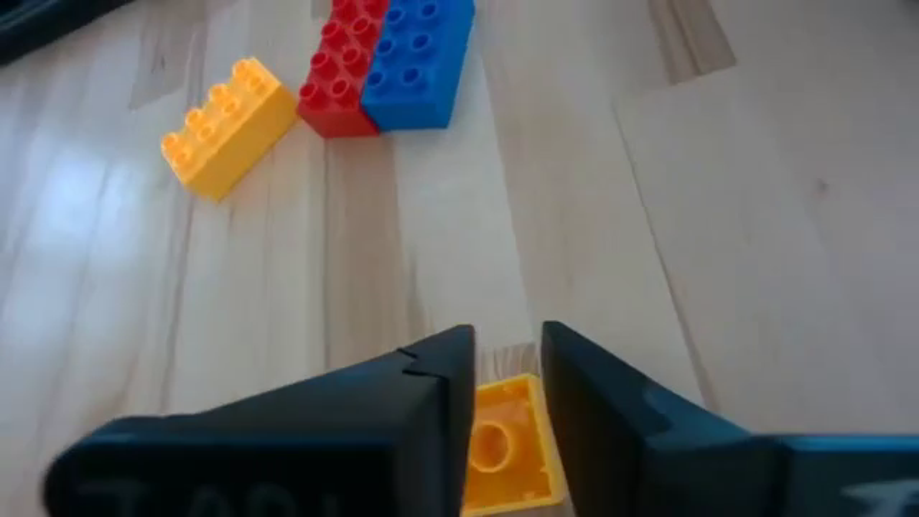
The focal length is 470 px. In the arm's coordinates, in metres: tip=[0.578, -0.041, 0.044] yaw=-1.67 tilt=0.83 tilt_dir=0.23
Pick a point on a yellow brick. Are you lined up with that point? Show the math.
Yellow brick: at (506, 445)
Spot straight below the gripper: (540, 373)
Error right in the picture ≈ -0.011 m
Error up in the picture ≈ -0.020 m
Picture right, in the arm's axes = (cos(yaw), sin(yaw)) = (cos(-1.67), sin(-1.67)) = (-0.099, -0.995)
Picture up, in the arm's axes = (-sin(yaw), cos(yaw)) = (0.995, -0.099)
Move = error right * picture right + error up * picture up = -0.011 * (-0.099, -0.995) + (-0.020) * (0.995, -0.099) = (-0.019, 0.013) m
New position = tip + move = (0.578, -0.041) + (-0.019, 0.013) = (0.559, -0.028) m
Length of the move = sqrt((-0.019)^2 + 0.013^2) = 0.023 m
Lined up (within 0.02 m)? 0.023 >= 0.02, so no
